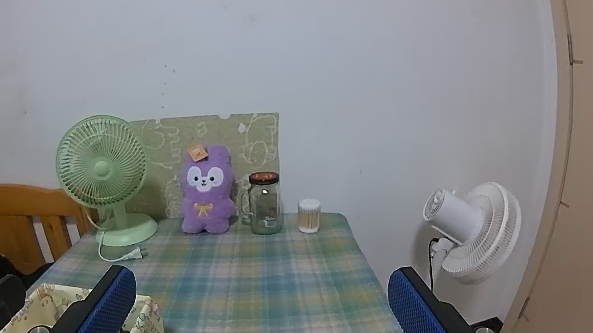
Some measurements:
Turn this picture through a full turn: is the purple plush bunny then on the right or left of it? left
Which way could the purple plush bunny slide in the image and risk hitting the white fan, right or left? right
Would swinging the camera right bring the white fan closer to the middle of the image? yes
